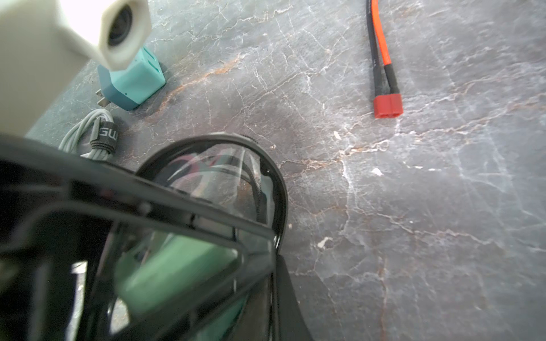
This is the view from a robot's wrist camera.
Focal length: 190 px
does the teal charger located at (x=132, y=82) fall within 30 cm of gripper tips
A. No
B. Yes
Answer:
B.
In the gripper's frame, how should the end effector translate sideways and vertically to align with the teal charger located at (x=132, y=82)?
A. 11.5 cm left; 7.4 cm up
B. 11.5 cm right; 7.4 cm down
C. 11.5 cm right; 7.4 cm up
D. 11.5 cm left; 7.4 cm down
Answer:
A.
